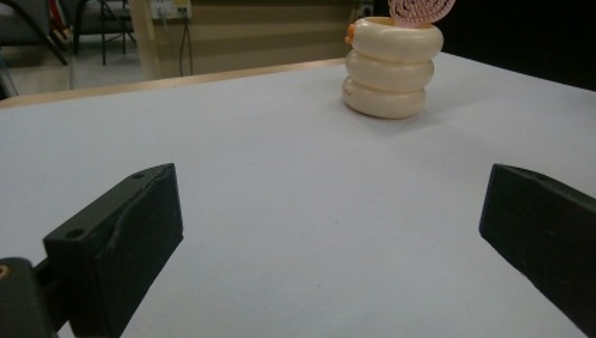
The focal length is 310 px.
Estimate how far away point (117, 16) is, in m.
2.52
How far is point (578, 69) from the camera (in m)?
0.72
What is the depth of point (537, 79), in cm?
54.7
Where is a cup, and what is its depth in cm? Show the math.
Position in the image: (390, 68)
Edge pixels: (384, 117), (396, 27)
Apparent size = √((396 - 384)² + (117 - 27)²) = 91 px
Real size ≈ 9.6 cm
Distance from the camera = focal length × real size / apparent size = 310 × 9.6 / 91 = 32.7 cm
